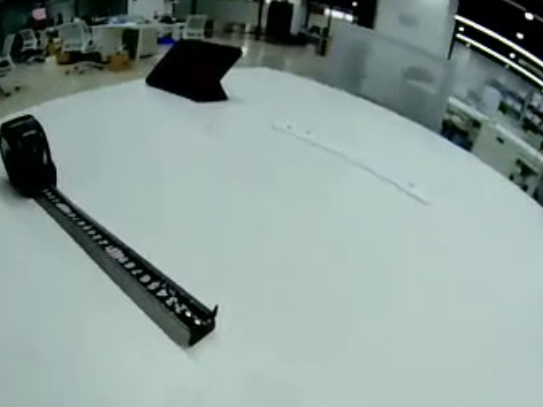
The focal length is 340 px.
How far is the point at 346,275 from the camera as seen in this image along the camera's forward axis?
0.297 m

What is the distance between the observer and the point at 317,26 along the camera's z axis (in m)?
5.485

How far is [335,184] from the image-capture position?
1.429ft

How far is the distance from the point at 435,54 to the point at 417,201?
889 mm

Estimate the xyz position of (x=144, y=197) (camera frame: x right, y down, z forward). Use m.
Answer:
(-0.130, -0.009, 0.339)

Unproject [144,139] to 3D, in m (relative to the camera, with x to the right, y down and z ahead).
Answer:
(-0.174, -0.097, 0.463)

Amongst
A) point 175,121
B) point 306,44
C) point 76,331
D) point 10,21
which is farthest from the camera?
point 306,44

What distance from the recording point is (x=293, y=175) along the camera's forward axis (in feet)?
1.422

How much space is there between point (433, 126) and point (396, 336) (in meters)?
1.031

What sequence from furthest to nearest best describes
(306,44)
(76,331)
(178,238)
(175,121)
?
(306,44), (175,121), (178,238), (76,331)

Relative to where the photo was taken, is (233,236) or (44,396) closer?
(44,396)

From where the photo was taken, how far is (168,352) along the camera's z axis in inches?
7.73

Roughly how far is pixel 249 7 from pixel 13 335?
6.444 metres

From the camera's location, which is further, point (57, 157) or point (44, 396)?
point (57, 157)

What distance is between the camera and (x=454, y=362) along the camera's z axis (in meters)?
0.239

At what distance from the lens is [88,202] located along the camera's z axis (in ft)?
1.047

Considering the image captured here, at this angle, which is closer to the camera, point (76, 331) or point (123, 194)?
point (76, 331)

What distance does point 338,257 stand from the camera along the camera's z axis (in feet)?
1.035

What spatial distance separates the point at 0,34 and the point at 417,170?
5.768 meters

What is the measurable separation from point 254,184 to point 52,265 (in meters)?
0.234

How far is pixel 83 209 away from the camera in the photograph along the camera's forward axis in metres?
0.309

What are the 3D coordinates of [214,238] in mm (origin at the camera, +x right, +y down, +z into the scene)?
(-51, 31, 304)

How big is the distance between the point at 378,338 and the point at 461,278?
16.1cm
